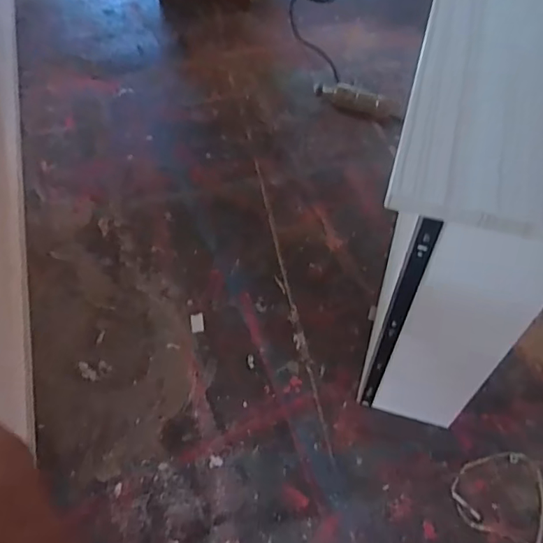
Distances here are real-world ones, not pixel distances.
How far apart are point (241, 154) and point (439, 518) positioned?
83.8 cm

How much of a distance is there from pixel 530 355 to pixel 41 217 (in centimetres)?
98.1

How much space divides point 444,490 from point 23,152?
1106 mm

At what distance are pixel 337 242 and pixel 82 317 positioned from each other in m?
0.498

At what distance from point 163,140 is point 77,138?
21.7cm

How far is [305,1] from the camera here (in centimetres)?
162.0

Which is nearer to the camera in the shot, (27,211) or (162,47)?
(27,211)

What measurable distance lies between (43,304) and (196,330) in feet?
0.937

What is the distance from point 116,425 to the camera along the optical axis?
2.598ft

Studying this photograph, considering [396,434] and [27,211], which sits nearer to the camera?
[396,434]

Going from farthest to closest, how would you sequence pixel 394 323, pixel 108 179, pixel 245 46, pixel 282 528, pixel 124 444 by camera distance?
pixel 245 46 > pixel 108 179 > pixel 124 444 > pixel 282 528 > pixel 394 323

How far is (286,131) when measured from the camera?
4.080 ft

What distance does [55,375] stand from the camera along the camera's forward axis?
2.793 feet

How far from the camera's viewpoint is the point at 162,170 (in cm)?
115.8

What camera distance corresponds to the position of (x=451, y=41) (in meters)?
0.518

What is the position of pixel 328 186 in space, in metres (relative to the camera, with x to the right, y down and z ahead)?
(0.128, -0.188, 1.100)

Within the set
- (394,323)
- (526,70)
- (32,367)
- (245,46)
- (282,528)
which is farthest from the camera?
(245,46)

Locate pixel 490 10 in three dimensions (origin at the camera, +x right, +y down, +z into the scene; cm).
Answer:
(26.3, -31.4, 57.5)

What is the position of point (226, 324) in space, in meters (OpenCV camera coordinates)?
(-0.078, 0.093, 0.895)

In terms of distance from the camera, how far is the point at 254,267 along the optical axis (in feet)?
3.173

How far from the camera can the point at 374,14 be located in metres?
1.549

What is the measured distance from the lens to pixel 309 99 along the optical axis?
126.7 centimetres

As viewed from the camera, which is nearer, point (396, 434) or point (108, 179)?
point (396, 434)
